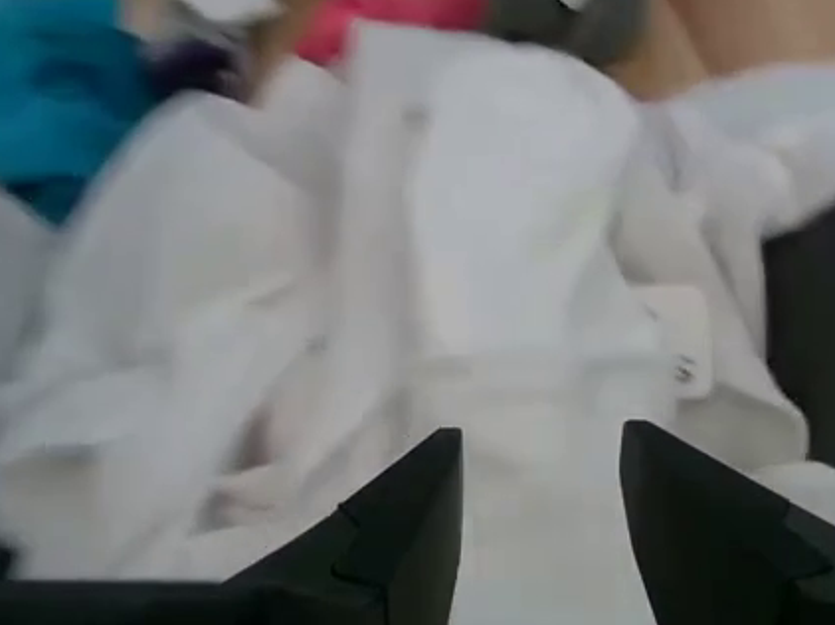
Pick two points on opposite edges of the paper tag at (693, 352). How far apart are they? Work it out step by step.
Real size ≈ 3.3 cm
Edge pixels: (666, 286), (710, 390)
Size in the image = √((710 − 666)² + (390 − 286)²) = 113 px
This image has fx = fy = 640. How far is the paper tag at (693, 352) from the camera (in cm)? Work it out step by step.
Depth = focal length × real size / size in the image = 640 × 3.3 / 113 = 18.7 cm
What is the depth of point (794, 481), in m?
0.170
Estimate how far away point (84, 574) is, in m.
0.213
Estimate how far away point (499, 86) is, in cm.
21.9
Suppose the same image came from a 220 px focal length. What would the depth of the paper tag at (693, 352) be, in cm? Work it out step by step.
Depth = focal length × real size / size in the image = 220 × 3.3 / 113 = 6.4 cm
